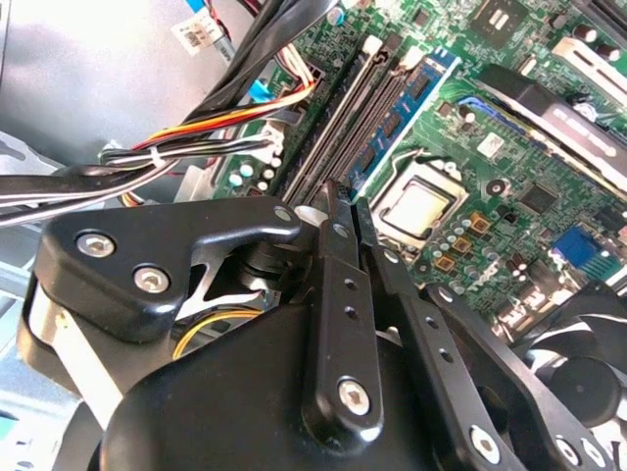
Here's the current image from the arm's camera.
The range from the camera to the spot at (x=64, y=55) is 0.22 m.
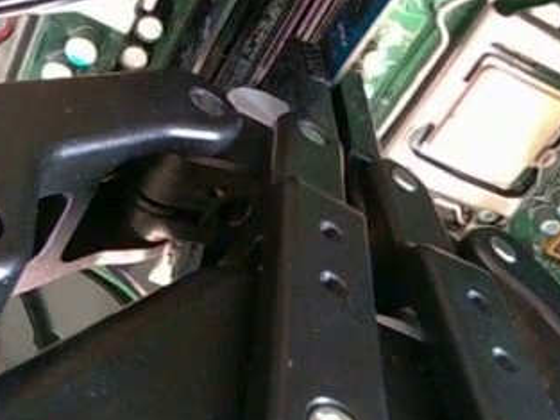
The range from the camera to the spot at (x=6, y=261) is 0.07 m.
